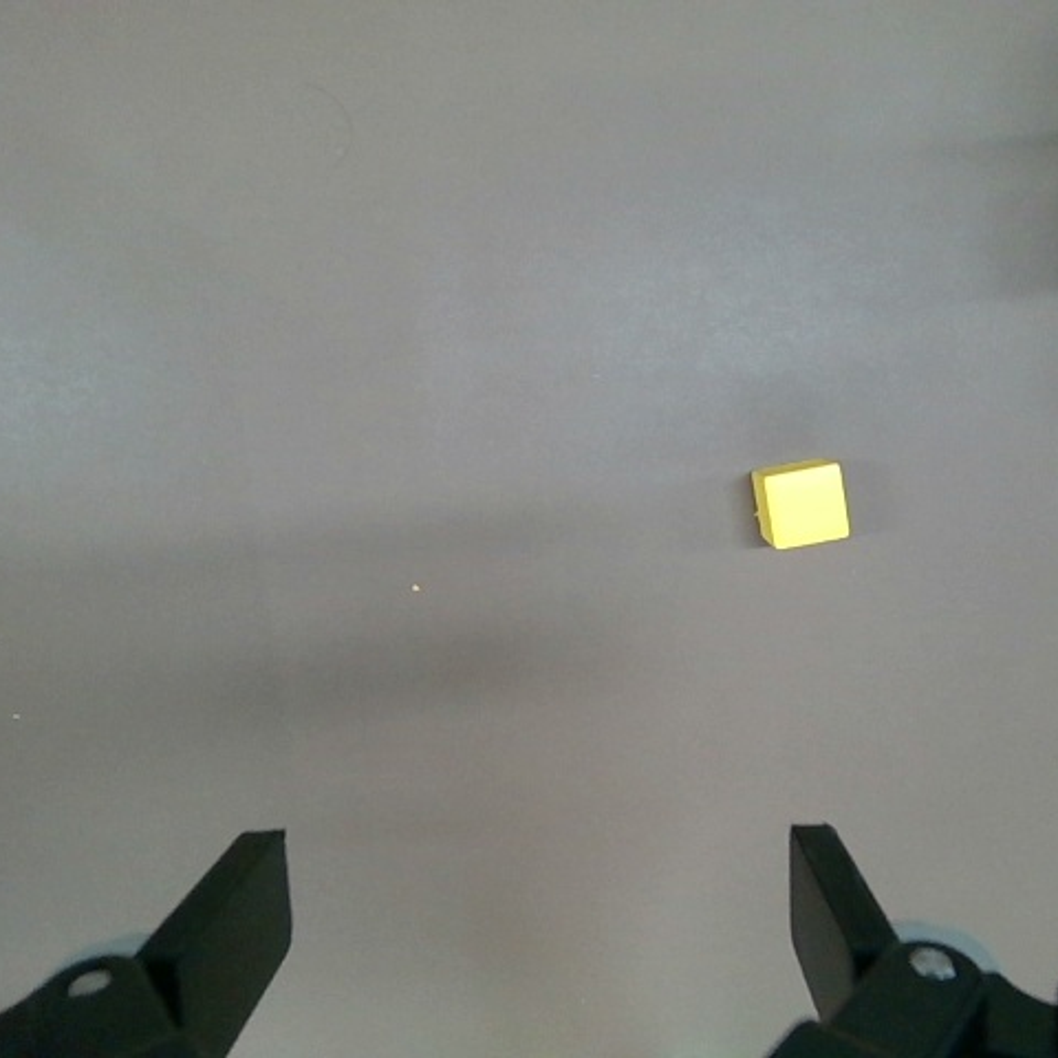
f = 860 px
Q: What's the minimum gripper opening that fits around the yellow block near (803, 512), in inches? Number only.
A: 2.3
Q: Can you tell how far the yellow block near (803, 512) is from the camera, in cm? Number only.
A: 55.3
